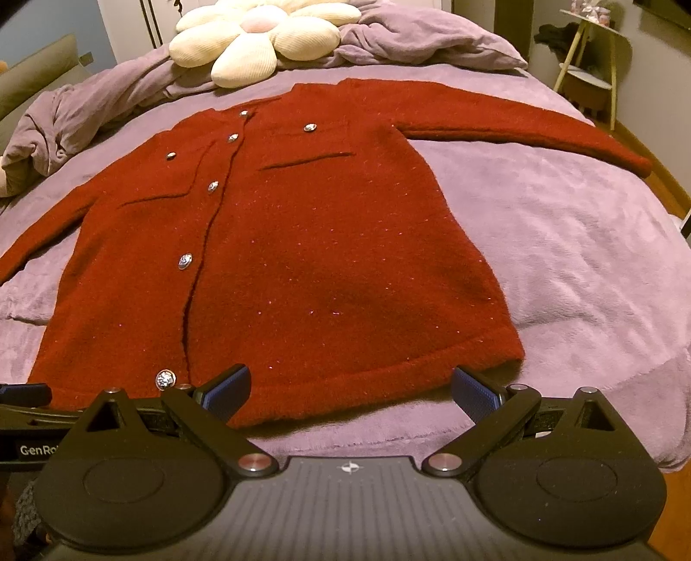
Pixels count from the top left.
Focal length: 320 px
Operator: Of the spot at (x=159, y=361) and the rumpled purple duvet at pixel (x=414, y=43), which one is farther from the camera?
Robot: The rumpled purple duvet at pixel (x=414, y=43)
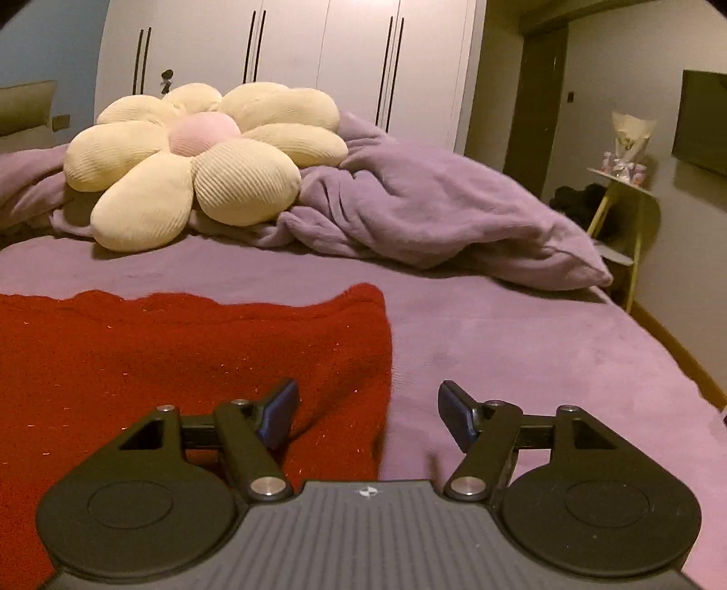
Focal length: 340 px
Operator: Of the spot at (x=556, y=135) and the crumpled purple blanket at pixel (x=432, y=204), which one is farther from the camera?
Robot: The spot at (x=556, y=135)
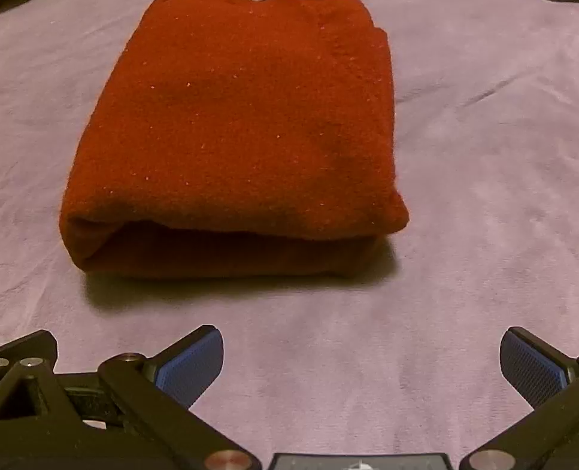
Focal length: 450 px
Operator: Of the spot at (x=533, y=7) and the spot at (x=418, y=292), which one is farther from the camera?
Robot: The spot at (x=533, y=7)
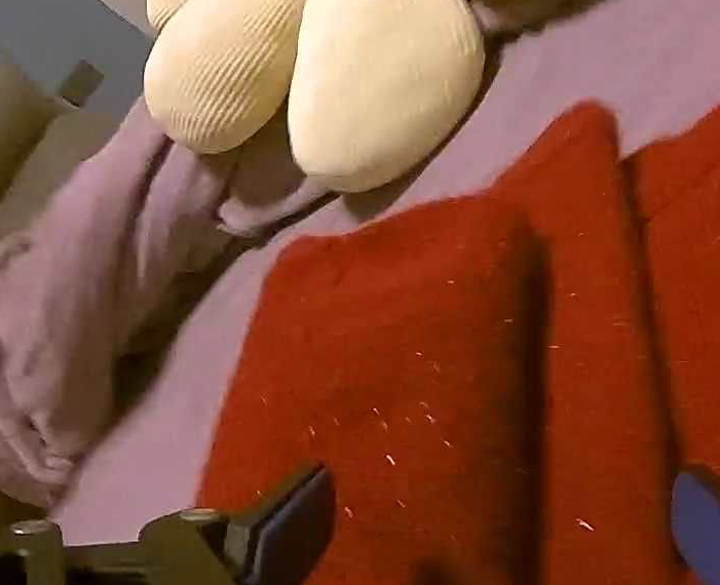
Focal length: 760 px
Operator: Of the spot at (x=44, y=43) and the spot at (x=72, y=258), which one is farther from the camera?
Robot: The spot at (x=44, y=43)
